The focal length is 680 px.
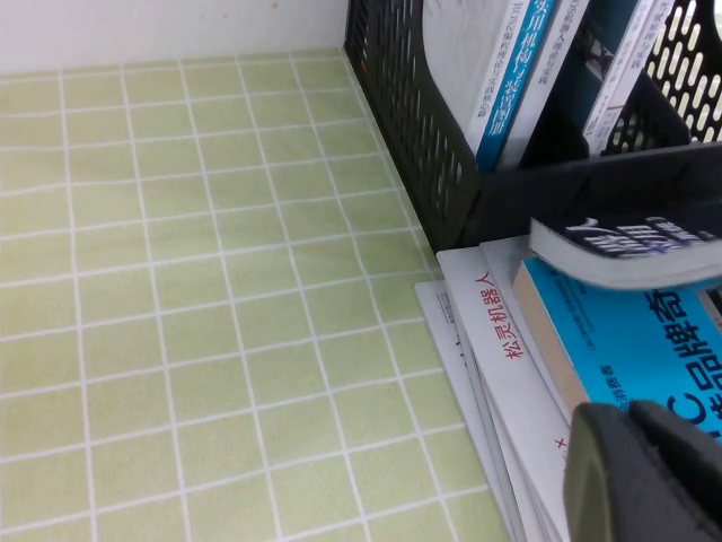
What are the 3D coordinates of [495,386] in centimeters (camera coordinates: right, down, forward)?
(8.4, 6.9, 43.5)

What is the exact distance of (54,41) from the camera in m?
0.571

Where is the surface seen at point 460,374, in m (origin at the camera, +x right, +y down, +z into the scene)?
(0.066, 0.065, 0.465)

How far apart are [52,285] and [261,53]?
29.7cm

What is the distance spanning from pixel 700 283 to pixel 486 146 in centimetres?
16.5

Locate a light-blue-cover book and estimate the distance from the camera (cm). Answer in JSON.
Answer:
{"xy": [632, 344], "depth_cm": 41.1}

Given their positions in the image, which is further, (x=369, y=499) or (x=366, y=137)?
(x=366, y=137)

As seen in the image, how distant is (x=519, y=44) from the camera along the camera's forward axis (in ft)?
1.319

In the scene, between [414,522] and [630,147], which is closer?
[414,522]

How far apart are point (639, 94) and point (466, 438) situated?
0.292m

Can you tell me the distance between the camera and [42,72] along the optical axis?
23.10 inches

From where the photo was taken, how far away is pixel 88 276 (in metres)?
0.477

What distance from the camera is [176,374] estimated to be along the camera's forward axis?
0.442m

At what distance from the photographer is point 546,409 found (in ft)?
1.409

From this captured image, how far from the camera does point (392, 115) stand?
22.65 inches

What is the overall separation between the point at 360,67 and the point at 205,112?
0.148 meters

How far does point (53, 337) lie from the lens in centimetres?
44.6
